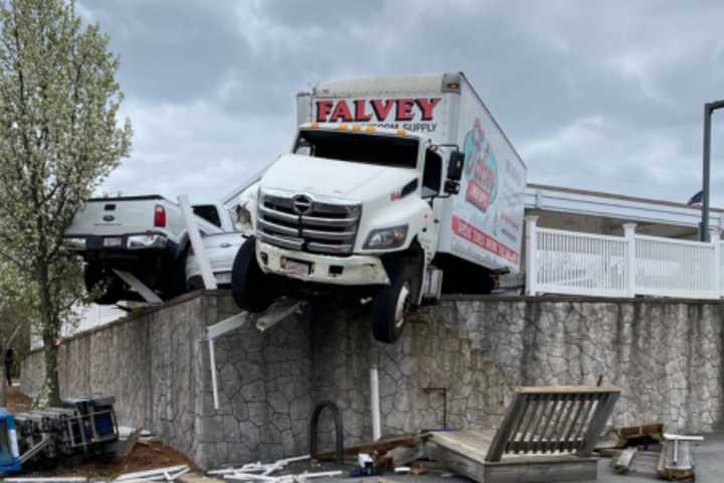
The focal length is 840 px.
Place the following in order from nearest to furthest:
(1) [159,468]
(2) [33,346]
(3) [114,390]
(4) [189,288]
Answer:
1. (1) [159,468]
2. (4) [189,288]
3. (3) [114,390]
4. (2) [33,346]

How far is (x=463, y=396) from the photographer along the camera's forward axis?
13.3 meters

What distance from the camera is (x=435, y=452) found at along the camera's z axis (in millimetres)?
11164

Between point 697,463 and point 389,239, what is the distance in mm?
5495

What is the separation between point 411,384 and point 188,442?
11.5 ft

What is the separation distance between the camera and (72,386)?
21688mm

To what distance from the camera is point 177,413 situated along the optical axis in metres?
12.8

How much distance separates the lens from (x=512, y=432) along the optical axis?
9617 mm

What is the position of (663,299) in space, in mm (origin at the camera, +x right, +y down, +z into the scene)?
(5469, 1050, 15219)

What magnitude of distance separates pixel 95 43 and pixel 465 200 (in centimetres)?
822

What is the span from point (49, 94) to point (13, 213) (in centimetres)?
233

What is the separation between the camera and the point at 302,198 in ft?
33.1

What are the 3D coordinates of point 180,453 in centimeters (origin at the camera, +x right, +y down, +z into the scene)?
(-272, 317, 1255)

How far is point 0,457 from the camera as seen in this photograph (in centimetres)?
1087

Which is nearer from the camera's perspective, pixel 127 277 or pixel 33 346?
pixel 127 277

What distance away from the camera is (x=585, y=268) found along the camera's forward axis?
50.2 ft

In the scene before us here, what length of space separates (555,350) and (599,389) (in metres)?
4.44

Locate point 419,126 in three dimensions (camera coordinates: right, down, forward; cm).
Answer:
(87, -174, 1265)

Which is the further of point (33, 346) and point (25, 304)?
point (33, 346)

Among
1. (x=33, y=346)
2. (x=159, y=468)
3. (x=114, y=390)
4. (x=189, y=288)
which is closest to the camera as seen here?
(x=159, y=468)

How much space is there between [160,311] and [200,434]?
287 centimetres

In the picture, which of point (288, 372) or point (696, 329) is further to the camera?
point (696, 329)

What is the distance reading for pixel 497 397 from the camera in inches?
527
